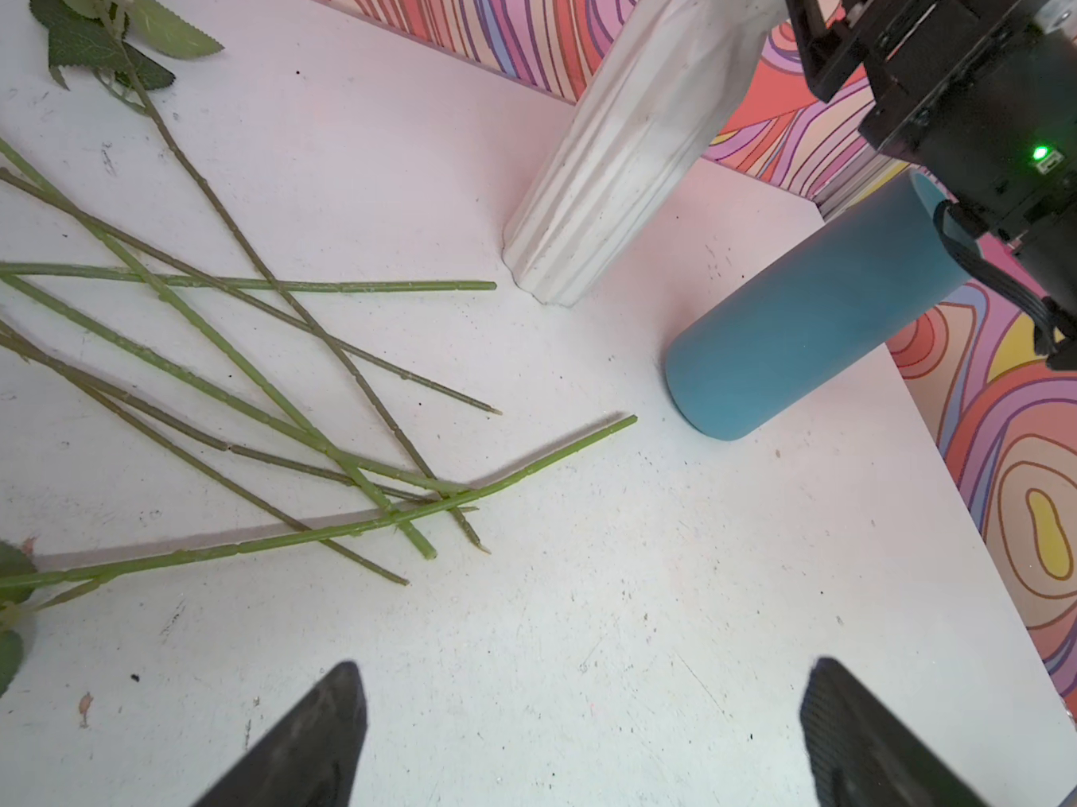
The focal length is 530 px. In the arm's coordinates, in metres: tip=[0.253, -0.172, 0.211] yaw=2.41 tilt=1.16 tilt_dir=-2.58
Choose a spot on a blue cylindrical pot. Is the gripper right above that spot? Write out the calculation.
Blue cylindrical pot: at (859, 281)
Spot straight below the gripper: (341, 748)
Error right in the image ≈ 0.213 m
Error up in the image ≈ 0.227 m
Image right, in the arm's axes = (cos(yaw), sin(yaw)) = (cos(2.41), sin(2.41)) = (-0.744, 0.668)
Image up, in the arm's axes = (-sin(yaw), cos(yaw)) = (-0.668, -0.744)
Move = error right × image right + error up × image up = 0.213 × (-0.744, 0.668) + 0.227 × (-0.668, -0.744) = (-0.310, -0.027) m
Goal = tip + move = (0.253, -0.172) + (-0.310, -0.027) = (-0.057, -0.199) m
Distance to move = √((-0.310)² + (-0.027)²) = 0.311 m
Lined up (within 0.02 m)? 0.311 ≥ 0.02, so no
